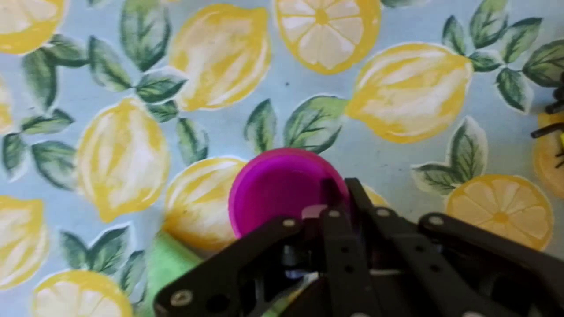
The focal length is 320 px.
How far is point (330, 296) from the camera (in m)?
0.078
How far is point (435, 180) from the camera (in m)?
0.237
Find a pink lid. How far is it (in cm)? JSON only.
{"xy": [273, 189], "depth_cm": 17.5}
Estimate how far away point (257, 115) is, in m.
0.233
